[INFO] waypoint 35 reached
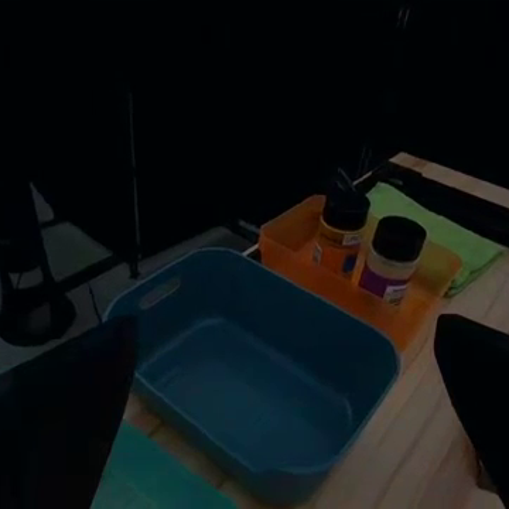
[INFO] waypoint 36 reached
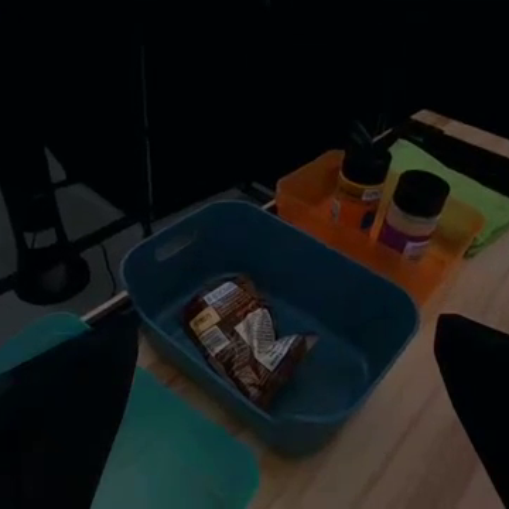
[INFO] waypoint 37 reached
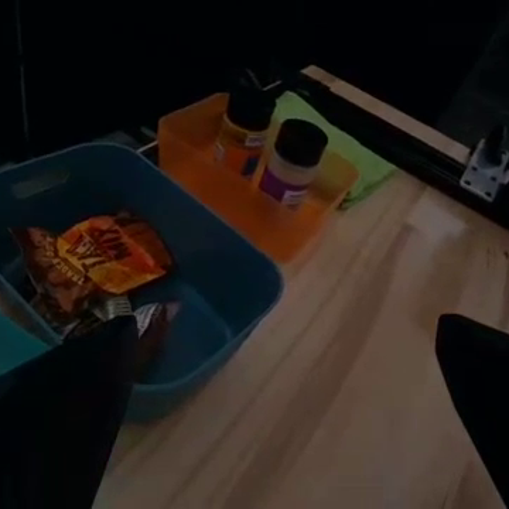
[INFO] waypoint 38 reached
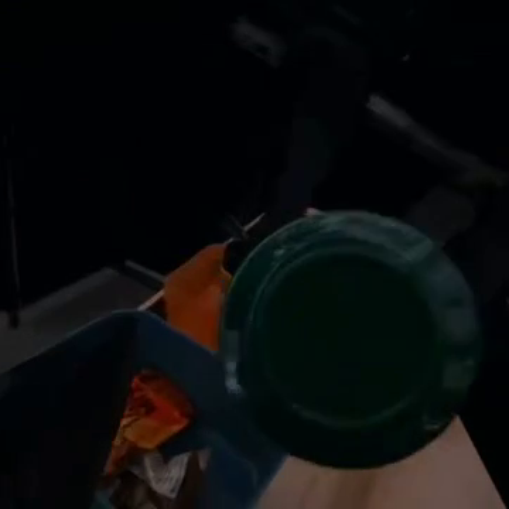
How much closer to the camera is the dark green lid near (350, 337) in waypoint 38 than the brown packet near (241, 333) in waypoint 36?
0.287 m
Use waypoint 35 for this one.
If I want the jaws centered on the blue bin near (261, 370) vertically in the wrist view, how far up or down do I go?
down: 0.184 m
